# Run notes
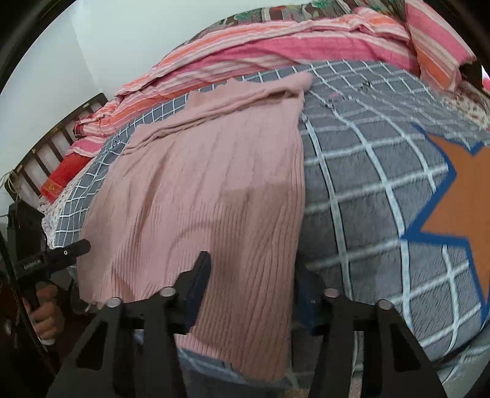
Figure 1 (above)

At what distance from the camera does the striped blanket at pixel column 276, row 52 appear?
Roughly 35.6 cm.
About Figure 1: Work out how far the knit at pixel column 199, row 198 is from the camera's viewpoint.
It's about 14.6 cm away.
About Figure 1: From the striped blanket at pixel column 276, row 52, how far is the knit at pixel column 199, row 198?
It comes to 45.8 cm.
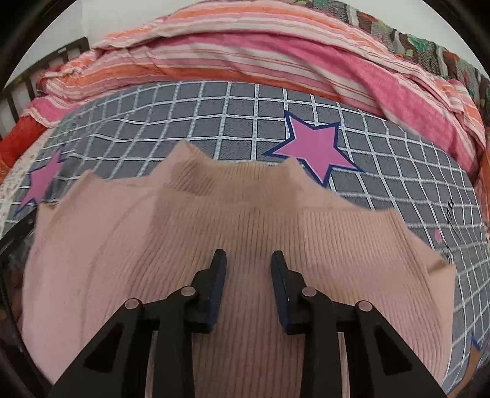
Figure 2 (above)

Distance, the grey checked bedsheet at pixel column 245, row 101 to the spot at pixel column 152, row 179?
Looks like 17.2 cm.
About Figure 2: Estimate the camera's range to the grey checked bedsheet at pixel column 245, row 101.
Roughly 24.0 cm.
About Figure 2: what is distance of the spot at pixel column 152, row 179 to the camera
Roughly 16.0 cm.
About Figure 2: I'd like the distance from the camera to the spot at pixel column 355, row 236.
About 13.1 cm from the camera.
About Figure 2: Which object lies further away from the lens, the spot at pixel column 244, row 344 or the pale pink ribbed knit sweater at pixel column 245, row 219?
The pale pink ribbed knit sweater at pixel column 245, row 219 lies farther out.
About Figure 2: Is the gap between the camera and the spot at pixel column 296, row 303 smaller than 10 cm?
yes
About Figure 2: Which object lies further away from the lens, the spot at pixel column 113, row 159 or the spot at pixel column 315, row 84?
The more distant is the spot at pixel column 315, row 84.
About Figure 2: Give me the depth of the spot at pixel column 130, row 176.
Close to 18.1 cm.
